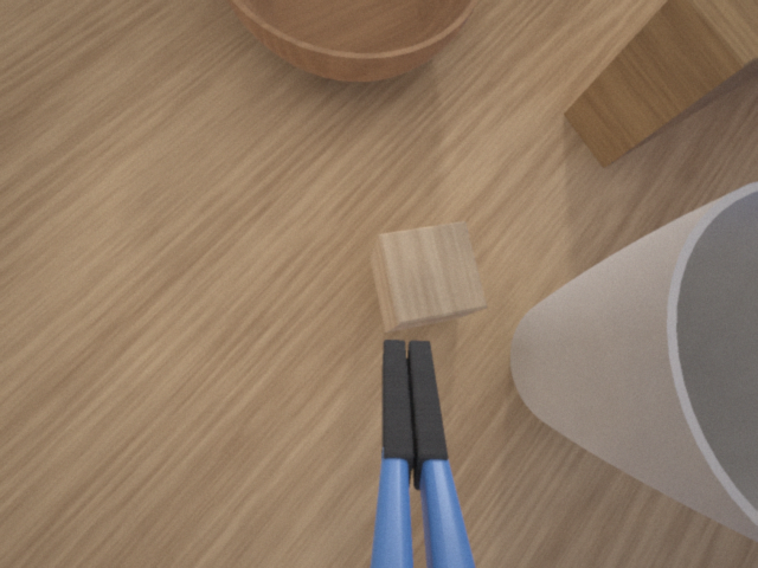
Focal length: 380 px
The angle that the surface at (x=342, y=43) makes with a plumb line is 90°.
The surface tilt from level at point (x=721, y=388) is 82°.
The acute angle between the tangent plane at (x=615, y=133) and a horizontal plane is 90°.
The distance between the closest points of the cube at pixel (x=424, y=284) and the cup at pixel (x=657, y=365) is 0.024 m.
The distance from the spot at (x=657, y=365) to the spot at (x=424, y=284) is 0.083 m.
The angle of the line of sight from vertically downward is 14°.
